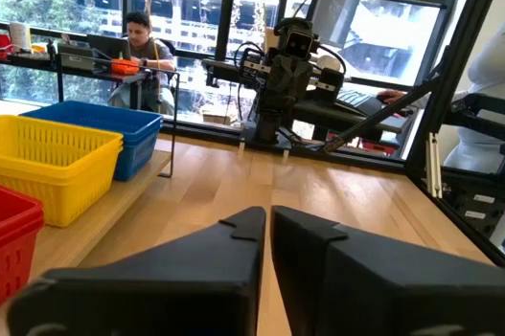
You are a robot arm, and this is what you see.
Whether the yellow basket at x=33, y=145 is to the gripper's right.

No

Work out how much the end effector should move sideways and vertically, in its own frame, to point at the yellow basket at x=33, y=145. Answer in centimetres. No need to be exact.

Left: 27 centimeters, down: 5 centimeters

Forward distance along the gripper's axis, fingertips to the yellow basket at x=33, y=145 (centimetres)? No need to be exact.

28 centimeters

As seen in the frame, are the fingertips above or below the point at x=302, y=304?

Above

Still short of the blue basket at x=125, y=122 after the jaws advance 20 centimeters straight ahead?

Yes

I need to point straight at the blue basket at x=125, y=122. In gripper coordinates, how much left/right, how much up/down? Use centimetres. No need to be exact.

Left: 19 centimeters, down: 5 centimeters

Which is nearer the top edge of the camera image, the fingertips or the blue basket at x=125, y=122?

The blue basket at x=125, y=122

